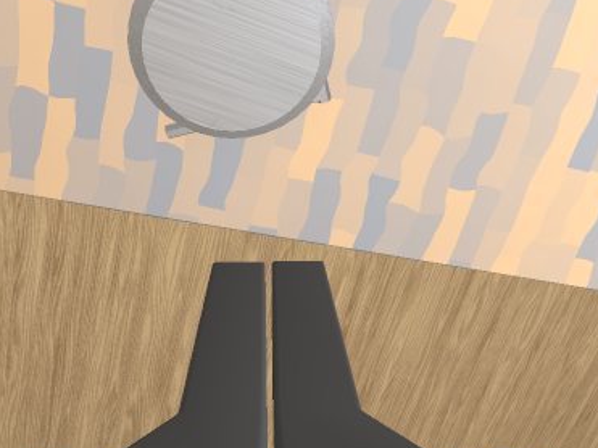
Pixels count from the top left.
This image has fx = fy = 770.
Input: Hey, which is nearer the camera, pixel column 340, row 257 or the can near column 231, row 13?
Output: The can near column 231, row 13
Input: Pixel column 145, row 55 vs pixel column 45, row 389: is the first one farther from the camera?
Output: Nope
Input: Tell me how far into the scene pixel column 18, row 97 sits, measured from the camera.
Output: 1 ft
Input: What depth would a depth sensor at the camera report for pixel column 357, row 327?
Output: 5 ft
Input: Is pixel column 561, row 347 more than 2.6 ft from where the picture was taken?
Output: Yep
